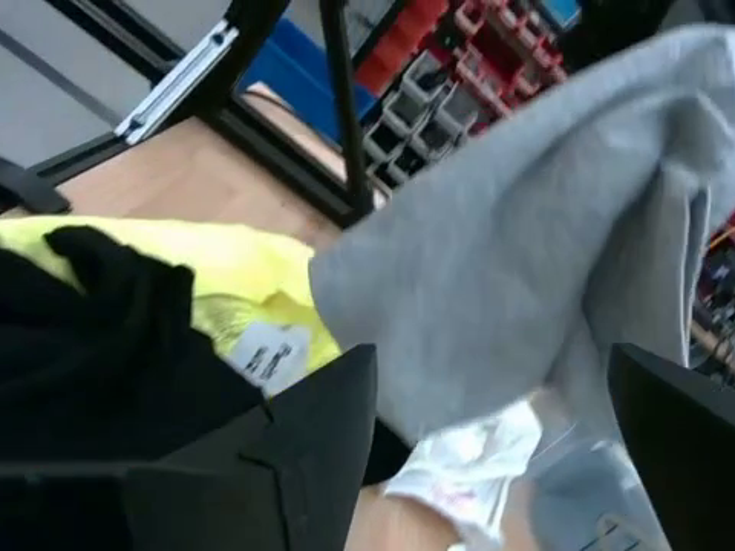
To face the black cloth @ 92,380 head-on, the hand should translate 178 mm to the left and 73 mm down.
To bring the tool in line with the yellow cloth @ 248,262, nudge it left.
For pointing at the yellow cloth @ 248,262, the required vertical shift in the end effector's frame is down.
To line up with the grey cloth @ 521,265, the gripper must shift right.
